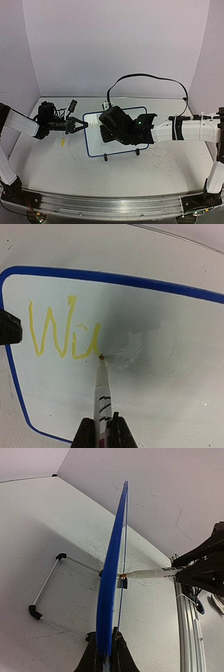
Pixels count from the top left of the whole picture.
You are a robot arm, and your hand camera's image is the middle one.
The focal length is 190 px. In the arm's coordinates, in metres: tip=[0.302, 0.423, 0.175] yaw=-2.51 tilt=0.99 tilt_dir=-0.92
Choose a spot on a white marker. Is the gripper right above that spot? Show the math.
White marker: pixel (101, 390)
Where the gripper would land: (107, 428)
Error right in the image ~ -0.003 m
Error up in the image ~ 0.022 m
Image right, in the arm's axes = (cos(yaw), sin(yaw)) = (cos(-2.51), sin(-2.51)) = (-0.807, -0.590)
Image up, in the arm's axes = (-sin(yaw), cos(yaw)) = (0.590, -0.807)
Move = error right * image right + error up * image up = -0.003 * (-0.807, -0.590) + 0.022 * (0.590, -0.807) = (0.015, -0.016) m
Goal = tip + move = (0.302, 0.423) + (0.015, -0.016) = (0.317, 0.407) m
Length of the move = sqrt(0.015**2 + (-0.016)**2) = 0.022 m
Lined up (within 0.02 m)? 0.022 >= 0.02, so no
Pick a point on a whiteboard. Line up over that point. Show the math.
Whiteboard: pixel (185, 362)
Where the gripper would land: (107, 428)
Error right in the image ~ 0.060 m
Error up in the image ~ 0.043 m
Image right, in the arm's axes = (cos(yaw), sin(yaw)) = (cos(-2.51), sin(-2.51)) = (-0.807, -0.590)
Image up, in the arm's axes = (-sin(yaw), cos(yaw)) = (0.590, -0.807)
Move = error right * image right + error up * image up = 0.060 * (-0.807, -0.590) + 0.043 * (0.590, -0.807) = (-0.023, -0.070) m
Goal = tip + move = (0.302, 0.423) + (-0.023, -0.070) = (0.279, 0.353) m
Length of the move = sqrt((-0.023)**2 + (-0.070)**2) = 0.074 m
Lined up to begin with (within 0.02 m)? 0.074 >= 0.02, so no
